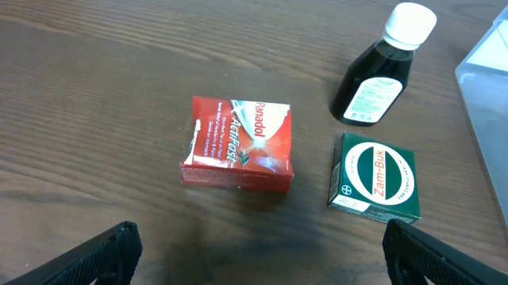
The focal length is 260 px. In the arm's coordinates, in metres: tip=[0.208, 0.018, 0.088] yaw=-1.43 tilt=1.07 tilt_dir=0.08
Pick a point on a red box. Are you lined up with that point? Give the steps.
Red box: at (239, 157)
Going straight down, the gripper lands at: (238, 274)
Gap right in the image ≈ -0.005 m
Gap up in the image ≈ 0.074 m
Image right, in the arm's axes = (cos(yaw), sin(yaw)) = (cos(-1.43), sin(-1.43)) = (0.140, -0.990)
Image up, in the arm's axes = (-sin(yaw), cos(yaw)) = (0.990, 0.140)
Move = gap right × image right + gap up × image up = -0.005 × (0.140, -0.990) + 0.074 × (0.990, 0.140) = (0.073, 0.015) m
Goal = tip + move = (0.208, 0.018) + (0.073, 0.015) = (0.281, 0.033) m
Distance to move = √(0.073² + 0.015²) = 0.075 m
Lined up (within 0.02 m)? 0.075 ≥ 0.02, so no
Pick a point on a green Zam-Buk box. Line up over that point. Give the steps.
Green Zam-Buk box: at (373, 183)
Going straight down, the gripper lands at: (238, 274)
Gap right in the image ≈ 0.100 m
Gap up in the image ≈ 0.062 m
Image right, in the arm's axes = (cos(yaw), sin(yaw)) = (cos(-1.43), sin(-1.43)) = (0.140, -0.990)
Image up, in the arm's axes = (-sin(yaw), cos(yaw)) = (0.990, 0.140)
Move = gap right × image right + gap up × image up = 0.100 × (0.140, -0.990) + 0.062 × (0.990, 0.140) = (0.075, -0.090) m
Goal = tip + move = (0.208, 0.018) + (0.075, -0.090) = (0.283, -0.072) m
Distance to move = √(0.075² + (-0.090)²) = 0.117 m
Lined up to begin with (within 0.02 m)? 0.117 ≥ 0.02, so no
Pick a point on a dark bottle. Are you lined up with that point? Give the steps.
Dark bottle: at (376, 77)
Going straight down, the gripper lands at: (238, 274)
Gap right in the image ≈ 0.102 m
Gap up in the image ≈ 0.138 m
Image right, in the arm's axes = (cos(yaw), sin(yaw)) = (cos(-1.43), sin(-1.43)) = (0.140, -0.990)
Image up, in the arm's axes = (-sin(yaw), cos(yaw)) = (0.990, 0.140)
Move = gap right × image right + gap up × image up = 0.102 × (0.140, -0.990) + 0.138 × (0.990, 0.140) = (0.151, -0.082) m
Goal = tip + move = (0.208, 0.018) + (0.151, -0.082) = (0.359, -0.064) m
Distance to move = √(0.151² + (-0.082)²) = 0.172 m
Lined up (within 0.02 m)? 0.172 ≥ 0.02, so no
